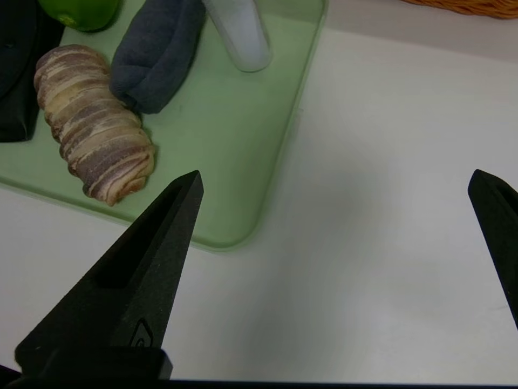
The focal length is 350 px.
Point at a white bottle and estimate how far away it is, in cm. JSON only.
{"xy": [240, 42], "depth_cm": 28.2}
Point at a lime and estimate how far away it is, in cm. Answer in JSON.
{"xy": [89, 19], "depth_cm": 32.3}
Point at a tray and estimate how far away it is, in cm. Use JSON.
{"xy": [218, 128], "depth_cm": 31.8}
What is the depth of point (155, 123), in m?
0.325
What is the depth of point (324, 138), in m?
0.309
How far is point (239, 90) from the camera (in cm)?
32.3
